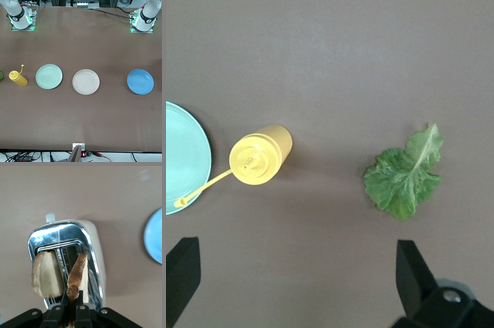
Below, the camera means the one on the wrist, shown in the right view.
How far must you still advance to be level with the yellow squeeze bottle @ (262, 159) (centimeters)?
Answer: Looks like 24.2 centimeters.
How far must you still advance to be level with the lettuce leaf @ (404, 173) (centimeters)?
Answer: Looks like 39.3 centimeters.
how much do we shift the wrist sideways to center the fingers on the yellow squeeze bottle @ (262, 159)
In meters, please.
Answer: Probably 0.061 meters left.
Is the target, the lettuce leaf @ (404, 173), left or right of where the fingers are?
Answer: Right, that's it.
